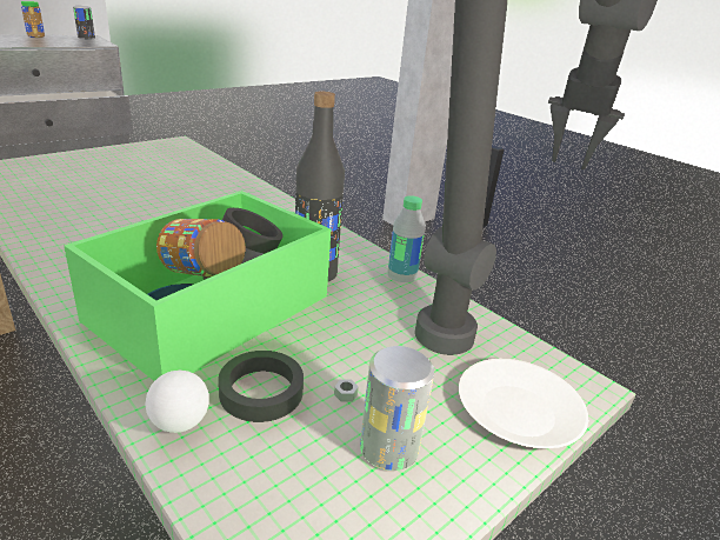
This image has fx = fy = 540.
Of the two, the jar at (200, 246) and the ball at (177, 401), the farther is the jar.
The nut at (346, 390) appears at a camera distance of 0.685 m.
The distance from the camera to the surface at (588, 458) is 1.558 m.
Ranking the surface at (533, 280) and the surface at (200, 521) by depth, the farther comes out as the surface at (533, 280).
